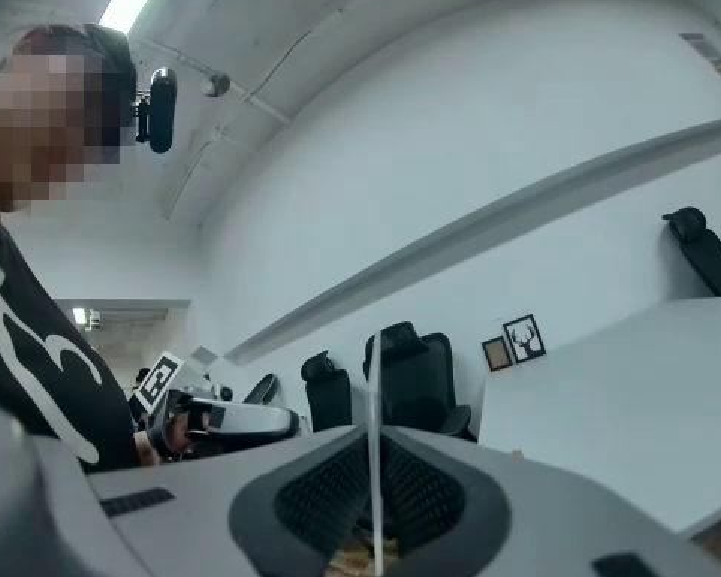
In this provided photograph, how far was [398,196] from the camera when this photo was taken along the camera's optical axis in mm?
1111

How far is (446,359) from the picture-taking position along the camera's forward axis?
929mm

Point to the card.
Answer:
(374, 429)

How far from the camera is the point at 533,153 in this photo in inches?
31.02

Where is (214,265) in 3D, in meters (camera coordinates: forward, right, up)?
(2.058, -1.419, 0.253)

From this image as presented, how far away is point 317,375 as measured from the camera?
53.33 inches

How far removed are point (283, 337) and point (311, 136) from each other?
1470mm

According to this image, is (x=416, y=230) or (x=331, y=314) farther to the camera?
(x=331, y=314)

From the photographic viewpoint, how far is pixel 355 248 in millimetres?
1217

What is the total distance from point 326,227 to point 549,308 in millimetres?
1244

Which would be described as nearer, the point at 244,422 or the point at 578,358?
the point at 244,422

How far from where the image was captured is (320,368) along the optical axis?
1.321 metres

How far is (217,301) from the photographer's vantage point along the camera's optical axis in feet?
6.500

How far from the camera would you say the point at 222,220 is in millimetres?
2050

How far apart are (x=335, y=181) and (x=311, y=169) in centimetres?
25.5

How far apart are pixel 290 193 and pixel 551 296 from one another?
5.460 feet

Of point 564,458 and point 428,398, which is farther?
point 428,398

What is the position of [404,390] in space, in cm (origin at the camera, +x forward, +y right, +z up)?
(101.5, 21.1, -49.9)
